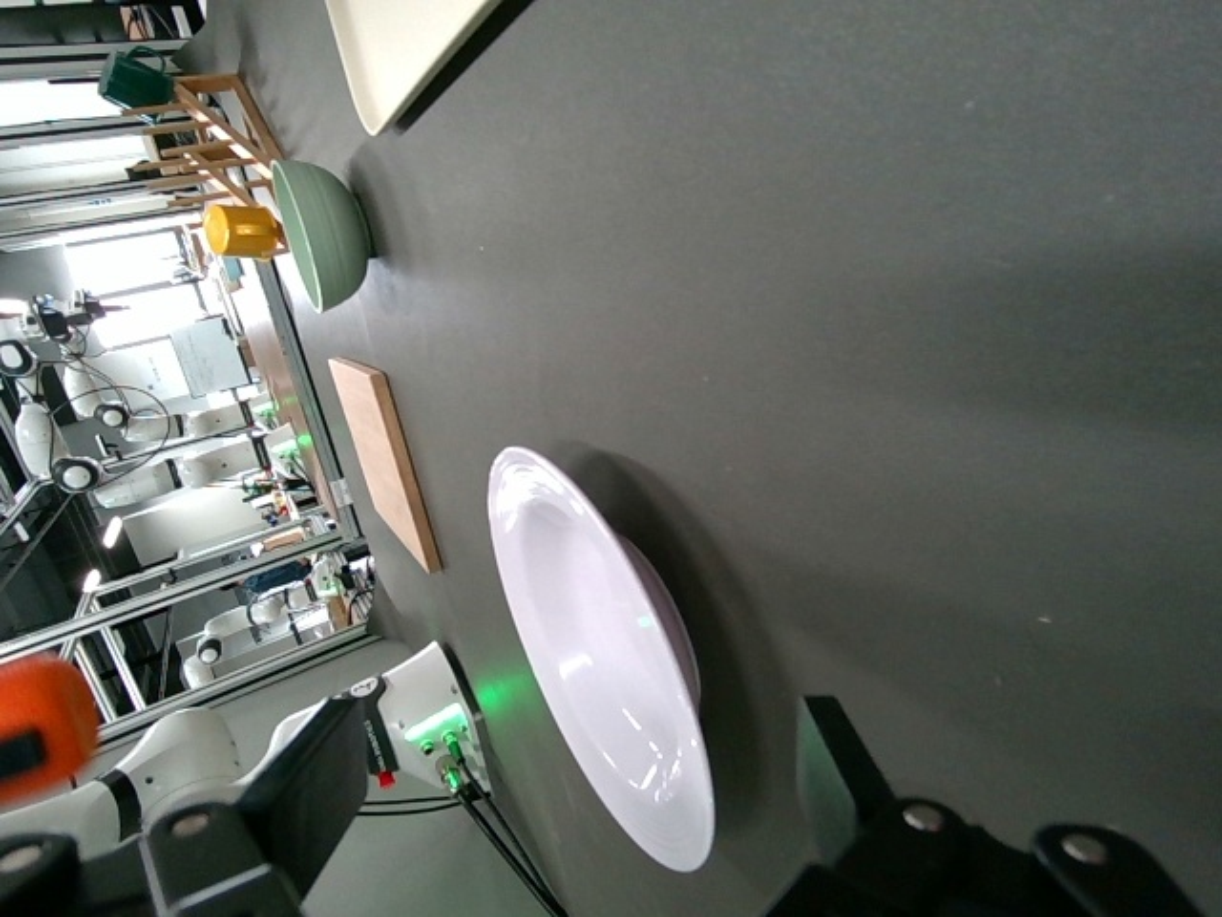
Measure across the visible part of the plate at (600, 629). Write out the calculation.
Actual size ≈ 19.7 cm
Edges: (526, 449), (697, 866)
Size in the image = √((697 - 526)² + (866 - 449)²) = 451 px
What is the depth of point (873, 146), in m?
0.17
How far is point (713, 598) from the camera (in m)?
0.31
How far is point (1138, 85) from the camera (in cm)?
12.1
